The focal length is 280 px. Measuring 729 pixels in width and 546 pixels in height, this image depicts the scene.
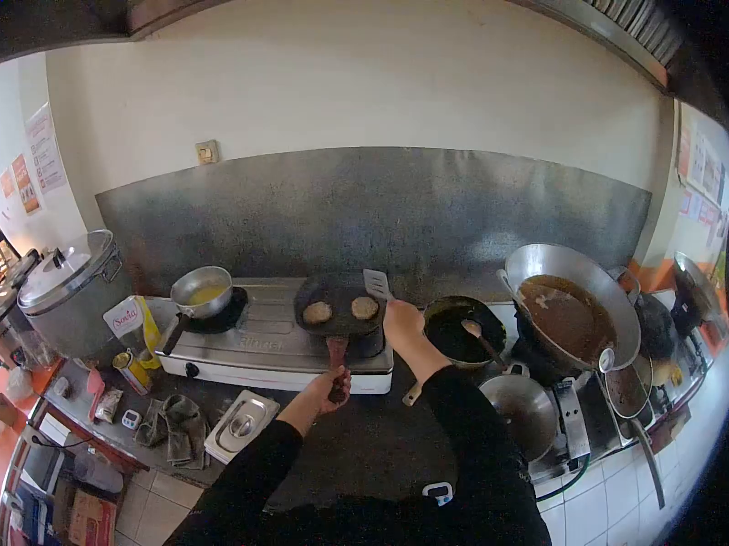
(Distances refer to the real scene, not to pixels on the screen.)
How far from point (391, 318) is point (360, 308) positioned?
24.7 cm

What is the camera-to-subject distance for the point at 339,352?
61.2 centimetres

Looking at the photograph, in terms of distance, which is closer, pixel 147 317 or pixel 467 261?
pixel 147 317

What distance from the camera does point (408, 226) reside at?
3.237 ft

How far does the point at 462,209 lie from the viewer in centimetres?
94.6

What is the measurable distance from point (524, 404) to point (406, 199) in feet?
2.44

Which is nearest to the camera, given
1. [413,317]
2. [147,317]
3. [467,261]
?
[413,317]

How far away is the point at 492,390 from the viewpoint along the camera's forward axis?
25.47 inches

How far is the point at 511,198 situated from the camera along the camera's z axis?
35.88 inches

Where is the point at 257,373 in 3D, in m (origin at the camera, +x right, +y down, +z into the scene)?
(-0.284, 0.280, 0.691)

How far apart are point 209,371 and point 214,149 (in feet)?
2.32

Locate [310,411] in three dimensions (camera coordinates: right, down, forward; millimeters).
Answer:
(-87, 242, 441)

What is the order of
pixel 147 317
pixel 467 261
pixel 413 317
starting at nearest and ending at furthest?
pixel 413 317 < pixel 147 317 < pixel 467 261

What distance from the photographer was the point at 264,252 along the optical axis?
1.03 metres

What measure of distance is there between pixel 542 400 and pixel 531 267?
42.3 cm

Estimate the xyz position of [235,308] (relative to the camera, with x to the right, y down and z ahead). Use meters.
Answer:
(-0.399, 0.112, 0.805)

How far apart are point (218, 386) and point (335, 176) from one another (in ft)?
2.48

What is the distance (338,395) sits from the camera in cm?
49.7

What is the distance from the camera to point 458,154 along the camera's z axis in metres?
0.82

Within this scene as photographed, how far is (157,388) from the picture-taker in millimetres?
628

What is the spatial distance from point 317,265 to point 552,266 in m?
0.90
